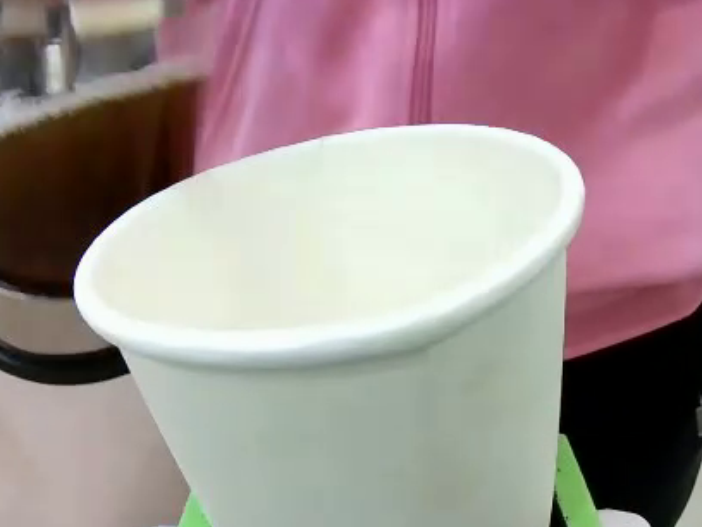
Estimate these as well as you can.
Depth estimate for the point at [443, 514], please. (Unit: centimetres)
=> 8 cm
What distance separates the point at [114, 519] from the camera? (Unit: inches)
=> 12 in
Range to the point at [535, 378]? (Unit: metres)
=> 0.08 m
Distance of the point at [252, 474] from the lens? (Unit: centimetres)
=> 8 cm
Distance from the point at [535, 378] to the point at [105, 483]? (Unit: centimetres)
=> 33 cm
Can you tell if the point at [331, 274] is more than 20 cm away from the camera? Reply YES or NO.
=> NO
